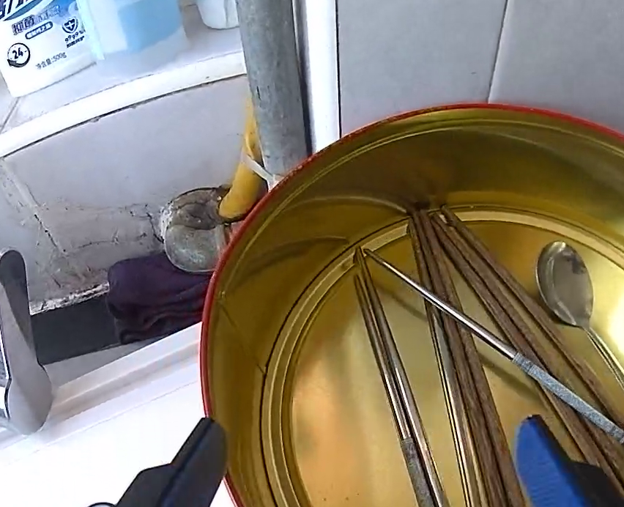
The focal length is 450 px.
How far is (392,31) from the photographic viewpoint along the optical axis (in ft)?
0.62

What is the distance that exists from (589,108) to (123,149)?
0.985ft

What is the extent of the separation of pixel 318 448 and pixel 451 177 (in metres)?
0.18

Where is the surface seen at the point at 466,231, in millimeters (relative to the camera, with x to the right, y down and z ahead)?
(96, -15, 268)

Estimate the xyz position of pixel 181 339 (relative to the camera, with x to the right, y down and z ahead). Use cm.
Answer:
(-7.7, 4.8, 25.3)

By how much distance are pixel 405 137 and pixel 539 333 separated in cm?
12.9

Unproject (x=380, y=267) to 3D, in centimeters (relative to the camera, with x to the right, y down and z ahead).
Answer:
(4.0, 0.8, 26.3)

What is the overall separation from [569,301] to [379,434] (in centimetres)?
12.8

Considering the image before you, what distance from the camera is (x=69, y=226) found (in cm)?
30.2

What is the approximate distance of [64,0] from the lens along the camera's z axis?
0.23 metres

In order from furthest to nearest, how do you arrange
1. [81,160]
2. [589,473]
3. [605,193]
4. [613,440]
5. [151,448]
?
1. [81,160]
2. [605,193]
3. [151,448]
4. [613,440]
5. [589,473]

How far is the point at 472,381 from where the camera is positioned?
8.07 inches

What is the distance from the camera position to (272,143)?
9.74 inches

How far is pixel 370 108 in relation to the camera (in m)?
0.22

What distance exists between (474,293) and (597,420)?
0.10 m

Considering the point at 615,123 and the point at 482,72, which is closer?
the point at 482,72

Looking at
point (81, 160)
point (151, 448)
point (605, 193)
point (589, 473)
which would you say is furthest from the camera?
point (81, 160)

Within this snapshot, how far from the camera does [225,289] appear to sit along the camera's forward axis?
0.17 metres

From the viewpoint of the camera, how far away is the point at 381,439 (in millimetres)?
197

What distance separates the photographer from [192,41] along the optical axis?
0.27 meters

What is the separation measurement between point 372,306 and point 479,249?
0.08m

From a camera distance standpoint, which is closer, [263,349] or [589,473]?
[589,473]

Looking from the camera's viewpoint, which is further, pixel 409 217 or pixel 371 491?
pixel 409 217
